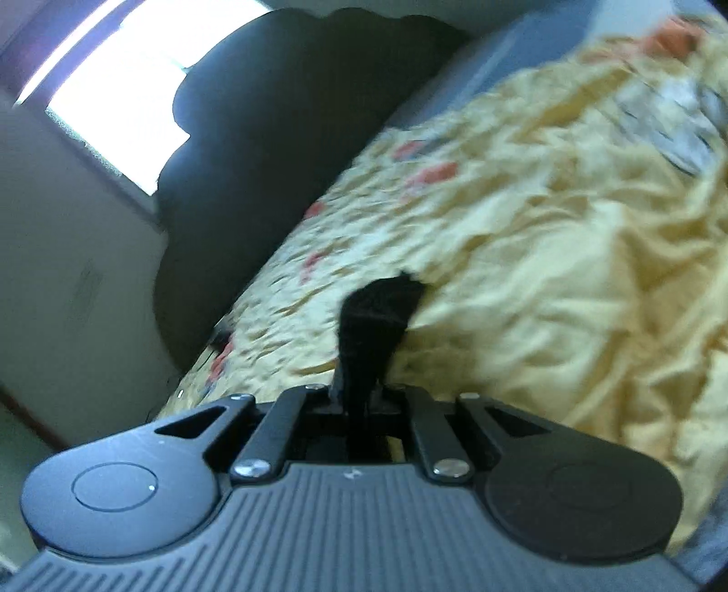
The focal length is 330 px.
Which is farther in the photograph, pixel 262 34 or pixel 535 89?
pixel 262 34

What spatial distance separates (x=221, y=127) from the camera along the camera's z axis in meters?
1.136

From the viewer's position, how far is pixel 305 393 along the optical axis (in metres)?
0.093

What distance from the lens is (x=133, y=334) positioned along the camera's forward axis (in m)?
1.135

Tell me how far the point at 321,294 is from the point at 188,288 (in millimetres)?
966

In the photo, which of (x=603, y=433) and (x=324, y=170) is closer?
(x=603, y=433)

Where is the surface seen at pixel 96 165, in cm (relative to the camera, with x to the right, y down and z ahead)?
(-104.0, -49.7, 102.3)

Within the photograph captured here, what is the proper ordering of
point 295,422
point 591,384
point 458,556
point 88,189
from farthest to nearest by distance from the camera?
point 88,189 > point 591,384 > point 295,422 > point 458,556

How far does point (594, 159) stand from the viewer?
164 millimetres

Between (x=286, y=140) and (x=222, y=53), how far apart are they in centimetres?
51.4

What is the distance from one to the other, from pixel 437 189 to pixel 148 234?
1.193 meters

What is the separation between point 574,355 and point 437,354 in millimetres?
81

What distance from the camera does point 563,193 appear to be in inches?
6.89

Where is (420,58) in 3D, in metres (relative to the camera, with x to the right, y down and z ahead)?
(0.334, -1.125, 1.363)

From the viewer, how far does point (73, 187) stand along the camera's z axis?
99.0 cm

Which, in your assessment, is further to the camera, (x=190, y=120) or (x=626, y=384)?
(x=190, y=120)

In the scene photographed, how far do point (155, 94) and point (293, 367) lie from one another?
1.411 metres

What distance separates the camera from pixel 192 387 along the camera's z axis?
2.214 feet

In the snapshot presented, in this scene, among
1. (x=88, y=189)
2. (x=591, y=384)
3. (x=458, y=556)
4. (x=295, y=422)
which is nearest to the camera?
(x=458, y=556)

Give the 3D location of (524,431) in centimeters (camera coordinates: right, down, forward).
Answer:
(4.1, 3.4, 6.8)

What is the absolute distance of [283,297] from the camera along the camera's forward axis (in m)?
0.519

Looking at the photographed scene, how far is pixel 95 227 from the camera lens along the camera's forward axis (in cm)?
104.9

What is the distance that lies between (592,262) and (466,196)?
0.150 m
